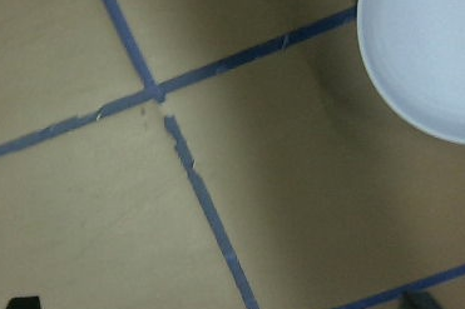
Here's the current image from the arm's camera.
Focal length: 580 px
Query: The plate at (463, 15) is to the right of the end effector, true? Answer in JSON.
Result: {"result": true}
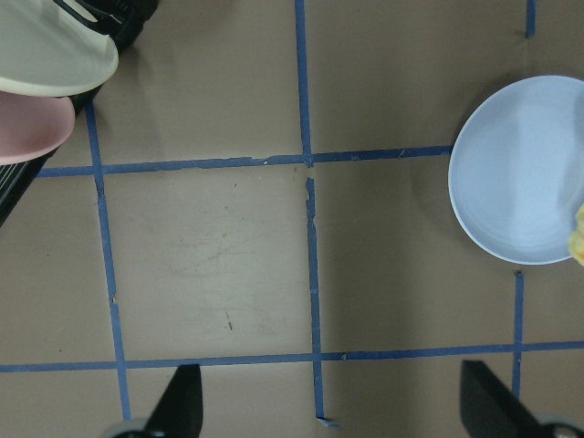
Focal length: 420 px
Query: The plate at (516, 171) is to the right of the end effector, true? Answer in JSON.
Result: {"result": true}
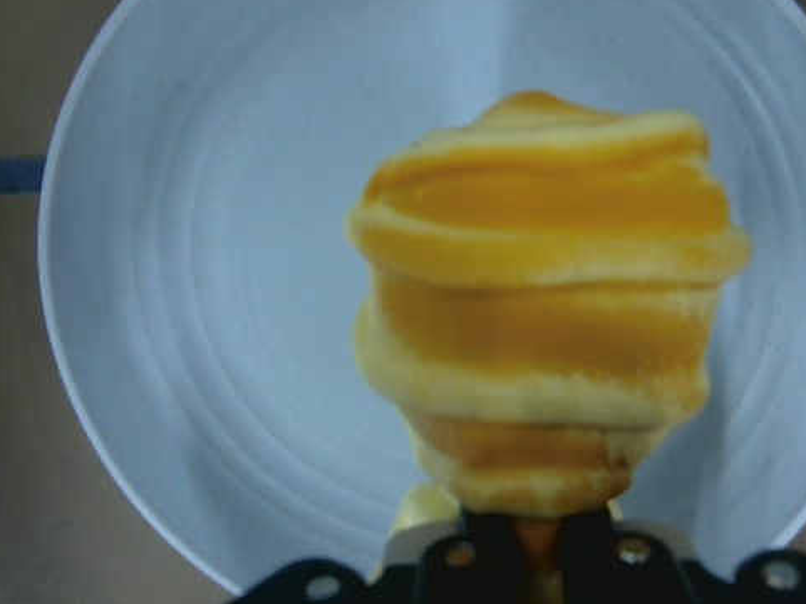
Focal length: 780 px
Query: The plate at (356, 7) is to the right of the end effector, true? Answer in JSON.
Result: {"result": false}
